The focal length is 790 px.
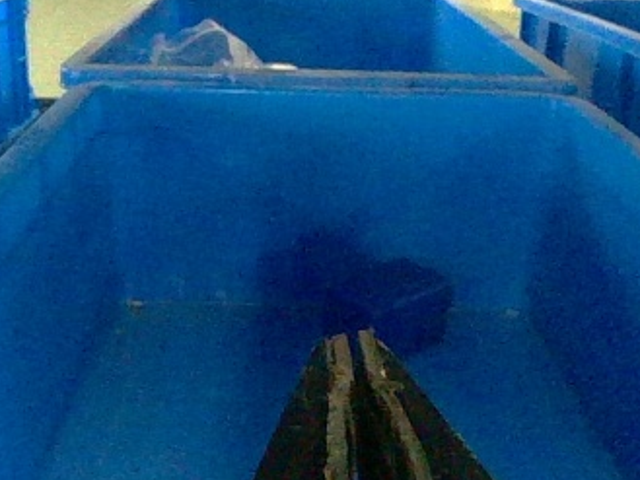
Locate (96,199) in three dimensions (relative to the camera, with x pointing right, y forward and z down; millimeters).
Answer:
(-138, 478, -25)

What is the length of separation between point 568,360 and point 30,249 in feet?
1.02

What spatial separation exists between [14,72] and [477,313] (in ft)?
2.04

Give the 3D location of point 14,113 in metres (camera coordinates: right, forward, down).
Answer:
(-0.355, 0.892, -0.147)

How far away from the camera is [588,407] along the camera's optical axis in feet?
1.47

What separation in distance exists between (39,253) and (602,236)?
29.1 centimetres

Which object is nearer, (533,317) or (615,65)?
(533,317)

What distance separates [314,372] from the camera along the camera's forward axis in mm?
99

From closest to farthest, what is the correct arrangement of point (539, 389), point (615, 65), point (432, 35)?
point (539, 389)
point (615, 65)
point (432, 35)

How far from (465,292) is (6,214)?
321 mm

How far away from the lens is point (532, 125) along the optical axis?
0.50 metres

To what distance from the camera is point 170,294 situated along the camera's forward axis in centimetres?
54.0

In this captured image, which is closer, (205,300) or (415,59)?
(205,300)

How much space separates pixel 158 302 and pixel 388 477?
47.2 centimetres

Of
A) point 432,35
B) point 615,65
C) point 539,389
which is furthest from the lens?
point 432,35

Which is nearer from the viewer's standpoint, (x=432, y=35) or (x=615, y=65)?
(x=615, y=65)

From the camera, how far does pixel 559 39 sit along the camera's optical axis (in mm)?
825

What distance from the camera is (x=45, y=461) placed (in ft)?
1.29

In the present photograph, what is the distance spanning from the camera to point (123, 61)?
626 millimetres

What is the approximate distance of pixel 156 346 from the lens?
0.49 m

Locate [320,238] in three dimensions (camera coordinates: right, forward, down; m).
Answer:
(-0.001, 0.531, -0.002)

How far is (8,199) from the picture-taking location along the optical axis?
32.5cm
